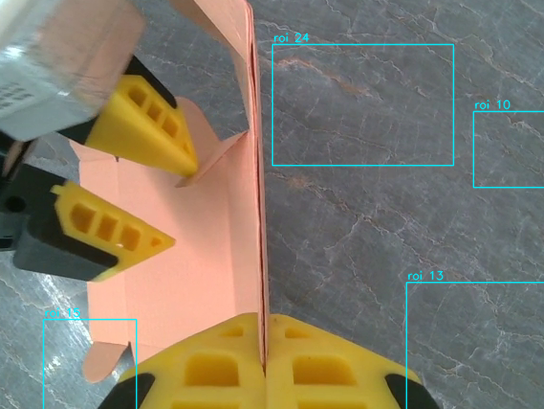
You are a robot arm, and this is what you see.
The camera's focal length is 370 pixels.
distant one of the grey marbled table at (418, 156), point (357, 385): the grey marbled table at (418, 156)
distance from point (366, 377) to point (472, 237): 297 millimeters
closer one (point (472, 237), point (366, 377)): point (366, 377)
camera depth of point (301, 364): 73 millimeters
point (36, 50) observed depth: 84 millimeters
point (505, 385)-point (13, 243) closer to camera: point (13, 243)
